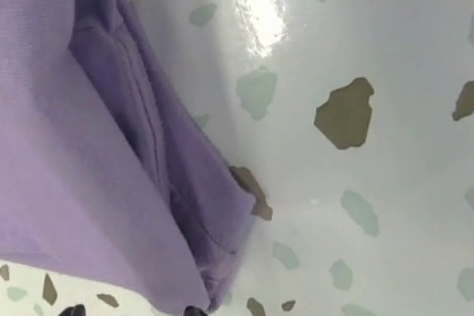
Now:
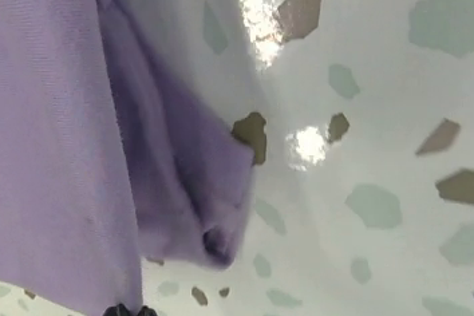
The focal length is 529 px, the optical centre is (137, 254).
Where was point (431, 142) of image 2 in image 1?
out of view
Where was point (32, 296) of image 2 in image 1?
[51, 302]
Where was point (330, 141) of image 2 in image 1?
[456, 116]
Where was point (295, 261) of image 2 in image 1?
[385, 270]
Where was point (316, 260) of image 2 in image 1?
[413, 270]
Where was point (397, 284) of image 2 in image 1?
out of view
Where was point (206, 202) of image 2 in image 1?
moved
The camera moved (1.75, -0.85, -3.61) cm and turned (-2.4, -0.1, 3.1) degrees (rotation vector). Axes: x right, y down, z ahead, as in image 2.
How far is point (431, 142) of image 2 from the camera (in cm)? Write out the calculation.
In image 1: out of view, so can't triangulate
Estimated depth ≈ 15.2 cm
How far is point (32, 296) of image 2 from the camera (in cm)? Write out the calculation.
In image 1: (51, 302)
Lens distortion: small
With the camera's turn undone = (51, 302) rotated by (2.4, 0.1, -3.1) degrees = (54, 284)
Disparity in x = 54 - 32 = 22 px
Pixels from centre = 54 - 137 = -83 px
Depth = (focal length * move right - pixels from centre * move ahead) / disparity = (529 * 1.75 - (-83) * (-3.61)) / 22 = (925.75 - 299.63) / 22 = 626.12 / 22 = 28.5 cm
